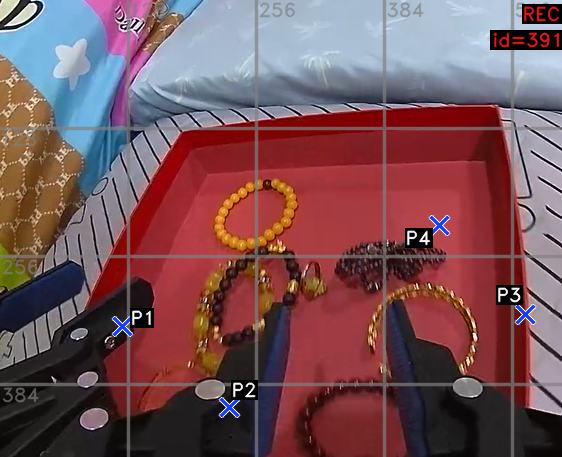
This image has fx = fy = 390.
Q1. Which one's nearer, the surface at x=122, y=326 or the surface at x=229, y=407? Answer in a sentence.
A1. In the comparison between the surface at x=122, y=326 and the surface at x=229, y=407, the closer to the camera is the surface at x=229, y=407.

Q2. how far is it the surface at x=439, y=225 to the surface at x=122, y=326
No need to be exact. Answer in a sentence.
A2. distance from the surface at x=439, y=225 to the surface at x=122, y=326 is roughly 0.19 m

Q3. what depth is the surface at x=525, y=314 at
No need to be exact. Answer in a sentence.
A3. From where the picture was taken, the surface at x=525, y=314 is about 0.13 m away.

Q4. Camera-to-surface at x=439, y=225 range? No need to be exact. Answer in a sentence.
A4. Relative to the camera, the surface at x=439, y=225 sits at a depth of 0.23 m.

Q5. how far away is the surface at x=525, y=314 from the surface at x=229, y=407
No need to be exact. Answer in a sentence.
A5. The distance separating the surface at x=229, y=407 and the surface at x=525, y=314 is roughly 0.12 m.

